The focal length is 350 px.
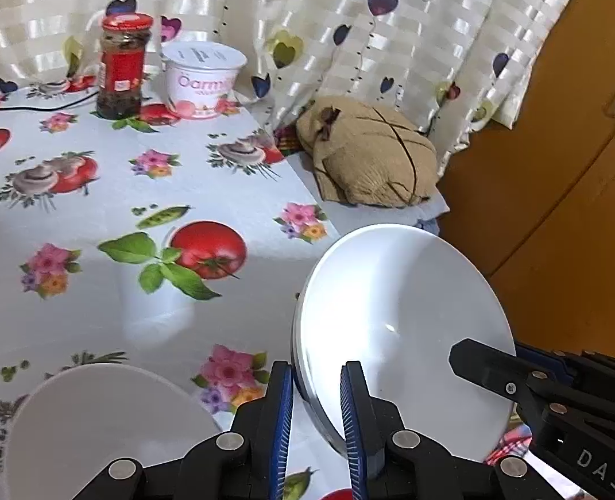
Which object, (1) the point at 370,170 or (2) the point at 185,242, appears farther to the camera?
(1) the point at 370,170

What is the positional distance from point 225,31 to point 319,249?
41.6 cm

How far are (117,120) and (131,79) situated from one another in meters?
0.060

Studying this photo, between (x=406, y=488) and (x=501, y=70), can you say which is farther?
(x=501, y=70)

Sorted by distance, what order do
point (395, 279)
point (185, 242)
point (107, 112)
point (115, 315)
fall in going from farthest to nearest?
1. point (107, 112)
2. point (185, 242)
3. point (115, 315)
4. point (395, 279)

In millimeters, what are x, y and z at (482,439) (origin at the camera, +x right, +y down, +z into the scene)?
(79, 83, 128)

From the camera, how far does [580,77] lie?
1.848ft

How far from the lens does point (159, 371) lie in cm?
21.6

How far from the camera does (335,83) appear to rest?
2.311 ft

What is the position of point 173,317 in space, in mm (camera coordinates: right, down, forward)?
(-100, 49, 247)

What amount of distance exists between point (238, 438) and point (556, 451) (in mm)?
97

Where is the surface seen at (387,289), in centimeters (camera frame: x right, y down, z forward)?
(4.0, 1.9, 17.3)

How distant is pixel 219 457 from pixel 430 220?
0.828 meters

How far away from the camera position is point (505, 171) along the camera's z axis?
2.615ft

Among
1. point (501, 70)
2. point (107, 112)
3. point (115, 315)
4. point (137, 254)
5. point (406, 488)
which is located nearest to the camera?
point (406, 488)

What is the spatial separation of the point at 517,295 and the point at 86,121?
3.294 ft

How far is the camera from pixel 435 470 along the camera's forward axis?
61 millimetres

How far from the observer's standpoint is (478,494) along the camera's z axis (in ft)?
0.187

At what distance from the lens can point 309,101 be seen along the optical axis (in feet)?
2.236

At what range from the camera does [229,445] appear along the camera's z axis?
72 mm

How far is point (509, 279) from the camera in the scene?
0.841 meters

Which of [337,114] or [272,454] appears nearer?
[272,454]

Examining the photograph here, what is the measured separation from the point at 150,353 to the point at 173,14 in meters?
0.513
